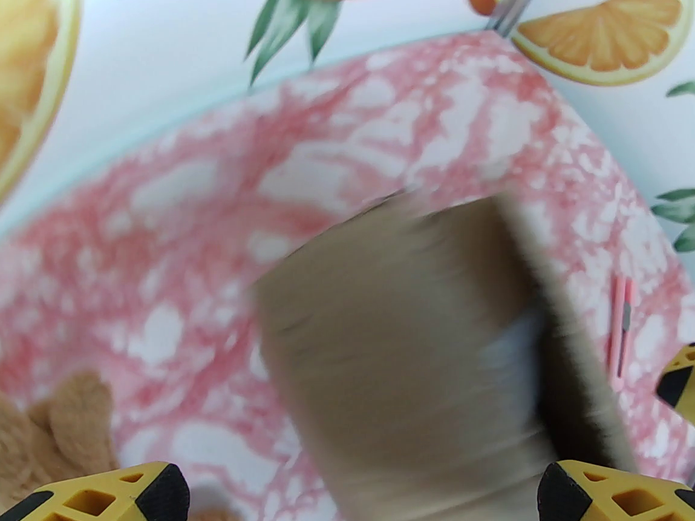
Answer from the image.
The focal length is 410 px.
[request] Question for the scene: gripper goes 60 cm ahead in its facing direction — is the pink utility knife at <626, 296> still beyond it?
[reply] No
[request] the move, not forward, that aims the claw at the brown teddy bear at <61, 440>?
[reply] 17.5 cm to the left, 8.1 cm down
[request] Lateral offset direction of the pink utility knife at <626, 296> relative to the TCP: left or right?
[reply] Right
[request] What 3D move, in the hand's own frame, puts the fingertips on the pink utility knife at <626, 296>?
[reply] 32.9 cm to the right, 10.7 cm down, 28.1 cm forward
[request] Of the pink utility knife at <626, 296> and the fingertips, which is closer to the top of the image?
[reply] The pink utility knife at <626, 296>
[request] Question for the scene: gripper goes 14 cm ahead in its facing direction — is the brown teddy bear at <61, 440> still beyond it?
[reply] No
